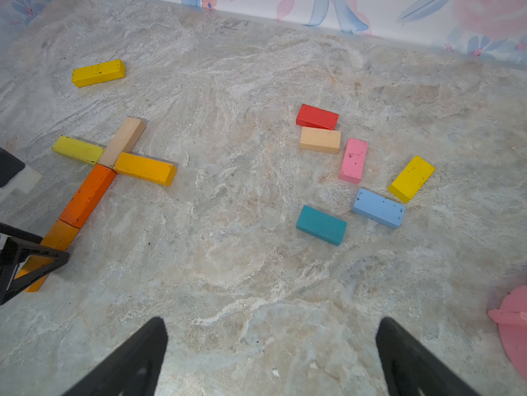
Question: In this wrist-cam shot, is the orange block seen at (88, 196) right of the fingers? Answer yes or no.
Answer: no

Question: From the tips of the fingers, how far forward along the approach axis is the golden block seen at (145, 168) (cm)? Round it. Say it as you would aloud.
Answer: twenty-six centimetres

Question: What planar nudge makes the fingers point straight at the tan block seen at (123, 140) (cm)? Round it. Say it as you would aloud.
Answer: left twenty-four centimetres, up one centimetre

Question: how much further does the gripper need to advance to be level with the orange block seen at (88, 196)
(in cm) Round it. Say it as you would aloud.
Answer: twenty-three centimetres

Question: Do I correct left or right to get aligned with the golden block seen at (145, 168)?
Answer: left

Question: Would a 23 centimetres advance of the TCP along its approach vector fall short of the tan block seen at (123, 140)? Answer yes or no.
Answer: yes

